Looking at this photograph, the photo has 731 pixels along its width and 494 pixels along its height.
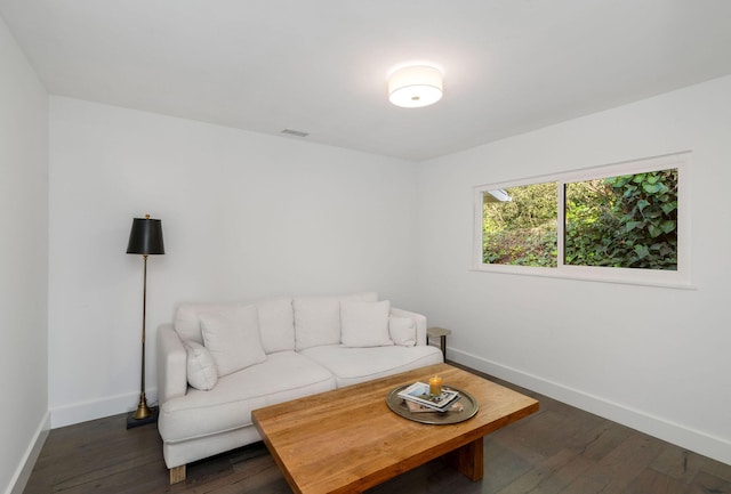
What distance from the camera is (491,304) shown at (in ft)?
12.3

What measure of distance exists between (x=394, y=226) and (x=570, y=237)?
77.3 inches

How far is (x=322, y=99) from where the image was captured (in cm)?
268

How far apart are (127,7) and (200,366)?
1963 millimetres

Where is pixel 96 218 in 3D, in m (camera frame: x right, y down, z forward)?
(-2.09, -0.22, 2.78)

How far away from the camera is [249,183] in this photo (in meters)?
3.43

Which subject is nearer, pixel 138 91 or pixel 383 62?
pixel 383 62

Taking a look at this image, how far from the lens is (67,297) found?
268 centimetres

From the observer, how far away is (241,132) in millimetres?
3389

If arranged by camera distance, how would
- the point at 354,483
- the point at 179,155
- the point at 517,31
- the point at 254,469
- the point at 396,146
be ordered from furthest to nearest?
1. the point at 396,146
2. the point at 179,155
3. the point at 254,469
4. the point at 517,31
5. the point at 354,483

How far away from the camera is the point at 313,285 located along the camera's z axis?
12.6 feet

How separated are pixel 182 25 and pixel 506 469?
306 cm

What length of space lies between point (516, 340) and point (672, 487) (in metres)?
1.57

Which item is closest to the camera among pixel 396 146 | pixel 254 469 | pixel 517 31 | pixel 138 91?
pixel 517 31

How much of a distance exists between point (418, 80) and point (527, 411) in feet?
6.60

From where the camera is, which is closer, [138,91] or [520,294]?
[138,91]

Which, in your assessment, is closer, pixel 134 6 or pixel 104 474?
pixel 134 6

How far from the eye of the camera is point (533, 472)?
215 cm

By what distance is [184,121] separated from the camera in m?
3.11

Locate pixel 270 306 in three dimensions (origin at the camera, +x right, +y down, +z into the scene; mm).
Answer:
(-844, 526, 3172)

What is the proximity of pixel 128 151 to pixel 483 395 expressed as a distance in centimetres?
320

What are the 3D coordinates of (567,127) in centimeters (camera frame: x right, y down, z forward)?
(174, -104, 310)

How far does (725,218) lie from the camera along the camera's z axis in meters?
2.30
